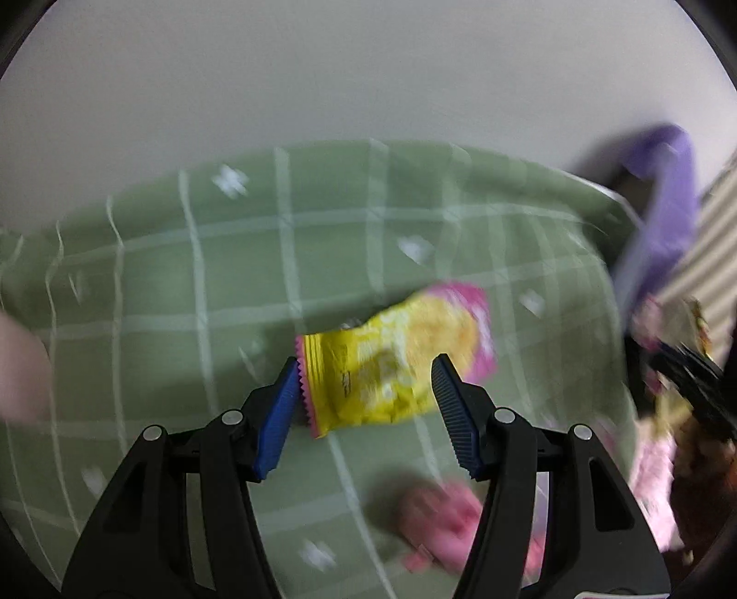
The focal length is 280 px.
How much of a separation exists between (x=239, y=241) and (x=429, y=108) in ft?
0.392

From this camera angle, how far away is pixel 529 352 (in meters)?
0.191

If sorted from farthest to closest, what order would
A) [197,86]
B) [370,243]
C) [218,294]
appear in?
[370,243] > [218,294] > [197,86]

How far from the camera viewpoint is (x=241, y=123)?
96 millimetres

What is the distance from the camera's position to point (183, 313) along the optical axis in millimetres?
119

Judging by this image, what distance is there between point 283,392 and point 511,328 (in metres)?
0.169

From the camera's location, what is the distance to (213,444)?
6.2 cm

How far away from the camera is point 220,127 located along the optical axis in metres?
0.093

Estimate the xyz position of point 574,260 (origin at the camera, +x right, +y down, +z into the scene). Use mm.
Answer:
(193, -33, 206)

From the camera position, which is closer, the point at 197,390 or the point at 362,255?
the point at 197,390

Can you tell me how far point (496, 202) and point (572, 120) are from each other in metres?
0.096

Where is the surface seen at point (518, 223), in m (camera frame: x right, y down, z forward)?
(0.116, -0.055, 0.185)

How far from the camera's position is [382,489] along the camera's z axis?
0.118 m

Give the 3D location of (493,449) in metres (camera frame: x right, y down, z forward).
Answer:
(0.037, 0.045, 0.067)

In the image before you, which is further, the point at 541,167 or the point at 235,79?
the point at 541,167

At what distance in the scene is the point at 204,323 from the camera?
0.403 ft

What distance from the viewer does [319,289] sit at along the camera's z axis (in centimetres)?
15.4

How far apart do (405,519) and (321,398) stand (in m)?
0.078

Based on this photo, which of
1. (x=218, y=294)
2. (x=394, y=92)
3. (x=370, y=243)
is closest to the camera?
(x=394, y=92)

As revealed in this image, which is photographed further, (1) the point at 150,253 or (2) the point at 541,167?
(2) the point at 541,167

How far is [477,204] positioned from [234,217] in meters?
0.145

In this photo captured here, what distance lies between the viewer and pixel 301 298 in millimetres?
149
